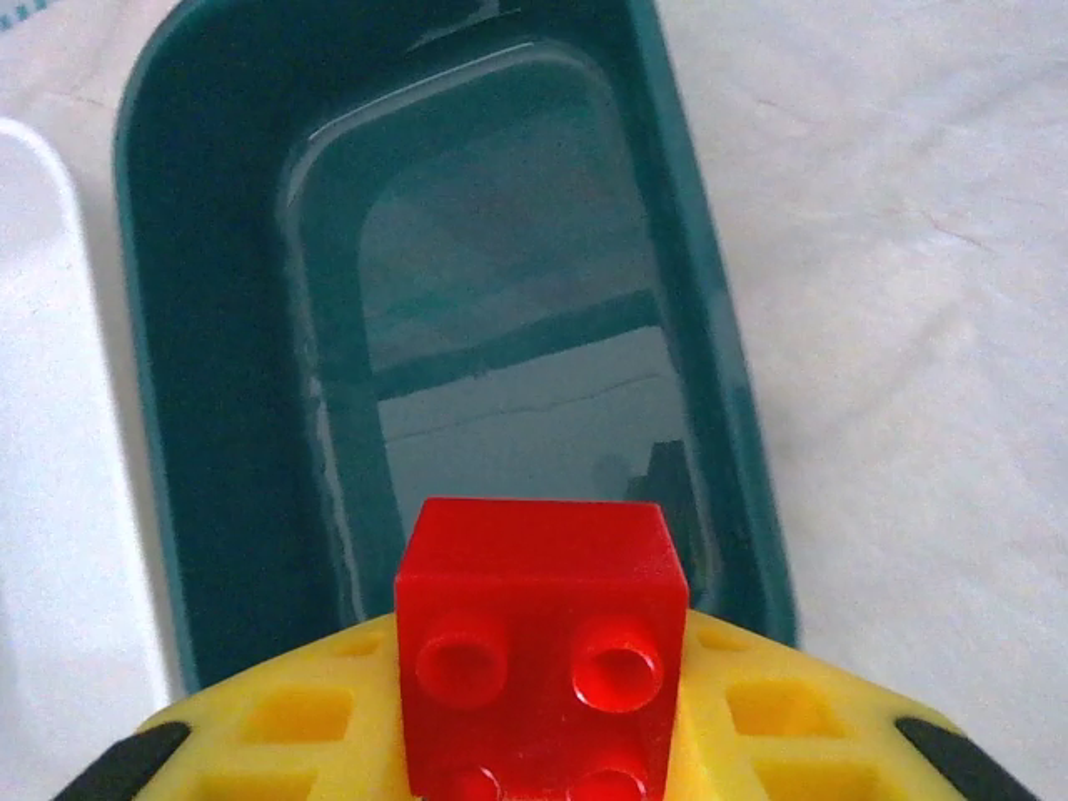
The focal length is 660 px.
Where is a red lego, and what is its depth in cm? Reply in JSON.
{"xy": [543, 608], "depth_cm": 6.6}
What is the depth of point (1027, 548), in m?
0.180
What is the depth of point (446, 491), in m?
0.229
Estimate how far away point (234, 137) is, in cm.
22.6
